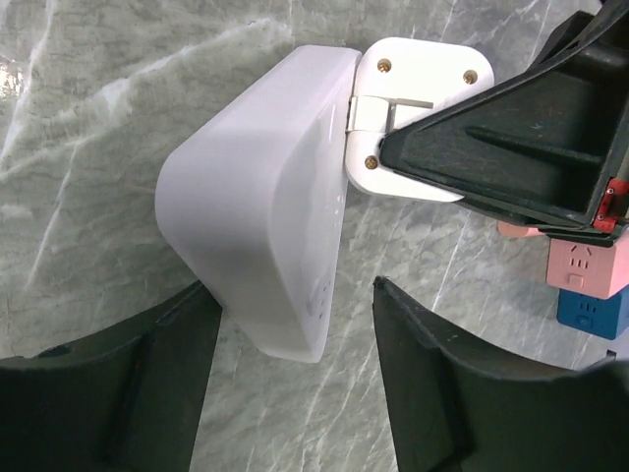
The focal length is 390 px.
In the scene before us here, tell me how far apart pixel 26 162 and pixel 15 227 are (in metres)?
0.024

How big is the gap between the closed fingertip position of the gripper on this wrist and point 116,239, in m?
0.080

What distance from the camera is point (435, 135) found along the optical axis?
15.5cm

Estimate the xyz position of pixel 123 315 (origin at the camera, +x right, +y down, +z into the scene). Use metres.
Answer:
(-0.084, 0.034, 0.169)

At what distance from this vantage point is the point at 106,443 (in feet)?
0.227

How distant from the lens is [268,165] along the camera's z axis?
0.307 feet

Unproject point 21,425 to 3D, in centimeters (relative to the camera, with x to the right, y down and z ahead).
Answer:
(-4.0, 2.6, 5.2)

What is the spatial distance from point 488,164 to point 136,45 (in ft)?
0.491

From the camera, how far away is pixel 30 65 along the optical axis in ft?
0.443

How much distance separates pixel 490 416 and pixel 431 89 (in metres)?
0.137

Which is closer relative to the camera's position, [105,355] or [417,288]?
[105,355]

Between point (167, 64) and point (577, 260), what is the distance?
412 millimetres

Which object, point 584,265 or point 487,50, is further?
point 584,265

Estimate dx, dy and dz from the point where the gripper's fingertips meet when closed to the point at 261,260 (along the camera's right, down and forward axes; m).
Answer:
(-0.007, -0.012, -0.051)

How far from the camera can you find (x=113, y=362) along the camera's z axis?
2.73 inches

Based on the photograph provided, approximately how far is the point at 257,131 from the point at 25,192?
0.099m

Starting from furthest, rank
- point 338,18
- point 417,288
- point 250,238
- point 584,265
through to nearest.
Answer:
point 584,265 > point 417,288 > point 338,18 > point 250,238

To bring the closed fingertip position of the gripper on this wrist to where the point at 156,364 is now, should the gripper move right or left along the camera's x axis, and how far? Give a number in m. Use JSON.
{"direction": "left", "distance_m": 0.030}

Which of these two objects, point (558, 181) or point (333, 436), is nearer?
point (558, 181)

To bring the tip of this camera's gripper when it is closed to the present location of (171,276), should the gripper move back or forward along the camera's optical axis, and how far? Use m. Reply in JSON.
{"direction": "forward", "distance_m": 0.029}

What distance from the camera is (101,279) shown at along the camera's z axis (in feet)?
0.530

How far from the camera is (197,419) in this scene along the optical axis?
0.119m

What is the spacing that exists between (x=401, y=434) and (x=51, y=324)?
0.140 meters

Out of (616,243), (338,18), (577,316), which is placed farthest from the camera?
(577,316)

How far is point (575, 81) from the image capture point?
0.148 metres

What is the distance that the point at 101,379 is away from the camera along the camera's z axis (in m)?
0.065

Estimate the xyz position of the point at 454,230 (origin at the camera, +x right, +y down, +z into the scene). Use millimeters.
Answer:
(111, -6, 302)
